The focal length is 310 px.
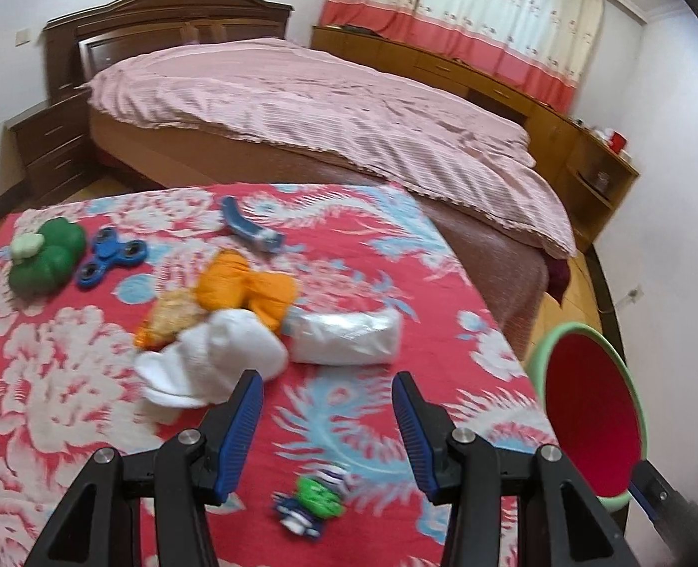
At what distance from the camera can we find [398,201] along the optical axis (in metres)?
0.374

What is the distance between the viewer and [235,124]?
0.699 meters

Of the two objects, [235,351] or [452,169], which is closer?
[235,351]

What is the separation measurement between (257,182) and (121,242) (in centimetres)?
55.7

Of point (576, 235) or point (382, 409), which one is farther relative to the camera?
point (576, 235)

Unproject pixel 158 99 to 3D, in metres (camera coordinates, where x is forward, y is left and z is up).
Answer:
(0.781, 0.653, 0.660)

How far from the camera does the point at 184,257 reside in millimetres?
234

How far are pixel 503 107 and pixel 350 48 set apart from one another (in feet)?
5.105

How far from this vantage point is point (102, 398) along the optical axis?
138mm

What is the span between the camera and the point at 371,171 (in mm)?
638

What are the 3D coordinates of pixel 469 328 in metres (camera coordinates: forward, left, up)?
(0.253, -0.106, -0.039)

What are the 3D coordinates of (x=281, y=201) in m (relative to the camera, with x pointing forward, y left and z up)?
(0.317, 0.072, 0.088)

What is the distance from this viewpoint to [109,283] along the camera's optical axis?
0.196 m

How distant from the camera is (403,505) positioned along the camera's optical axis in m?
0.144

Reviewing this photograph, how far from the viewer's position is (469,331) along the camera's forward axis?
0.821 ft

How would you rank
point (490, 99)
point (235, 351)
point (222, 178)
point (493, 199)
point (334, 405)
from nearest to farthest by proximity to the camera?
point (235, 351)
point (334, 405)
point (493, 199)
point (222, 178)
point (490, 99)

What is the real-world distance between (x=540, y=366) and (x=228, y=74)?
145.0cm

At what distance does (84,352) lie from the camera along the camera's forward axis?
15.3 cm

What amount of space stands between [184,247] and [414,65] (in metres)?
2.959

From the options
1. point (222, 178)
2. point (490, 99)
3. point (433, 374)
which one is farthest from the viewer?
point (490, 99)

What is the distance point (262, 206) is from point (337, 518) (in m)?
0.283

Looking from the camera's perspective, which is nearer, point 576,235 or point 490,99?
point 576,235

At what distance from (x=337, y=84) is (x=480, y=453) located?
1429 mm
